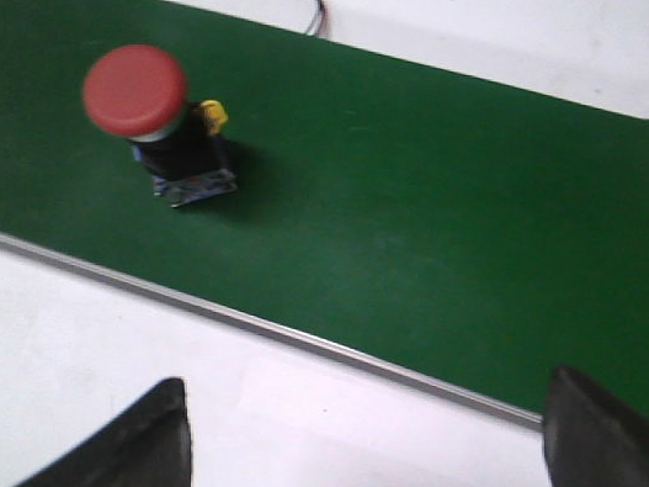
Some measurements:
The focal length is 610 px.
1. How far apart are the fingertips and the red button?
The gap between the jaw tips and the red button is about 16.6 centimetres.
